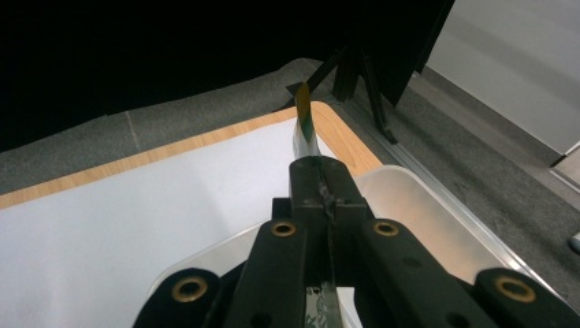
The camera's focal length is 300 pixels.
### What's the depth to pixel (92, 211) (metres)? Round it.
0.32 metres from the camera.

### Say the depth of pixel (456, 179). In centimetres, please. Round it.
Maybe 127 centimetres.

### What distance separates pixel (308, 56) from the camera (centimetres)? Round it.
Maybe 153 centimetres.

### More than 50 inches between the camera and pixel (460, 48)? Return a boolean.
true

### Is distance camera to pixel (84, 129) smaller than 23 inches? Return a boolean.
false

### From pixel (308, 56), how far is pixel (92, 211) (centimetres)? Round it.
Around 138 centimetres, point to point.

